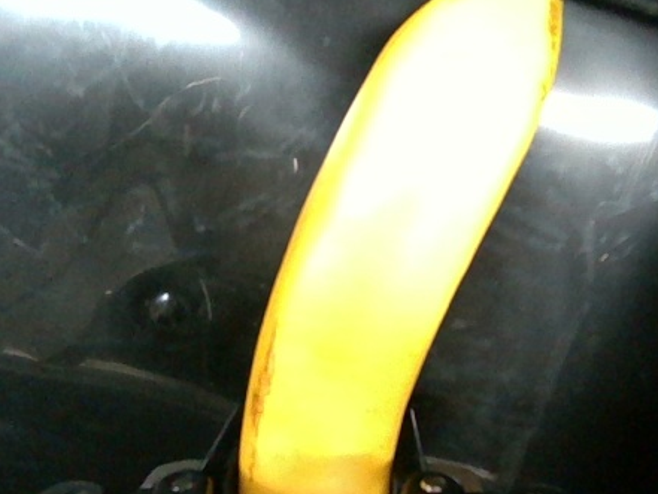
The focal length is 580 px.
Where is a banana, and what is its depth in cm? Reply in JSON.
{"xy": [397, 269], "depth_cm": 11.6}
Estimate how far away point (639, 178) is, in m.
0.147
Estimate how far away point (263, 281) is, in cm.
15.4
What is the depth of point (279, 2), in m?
0.141
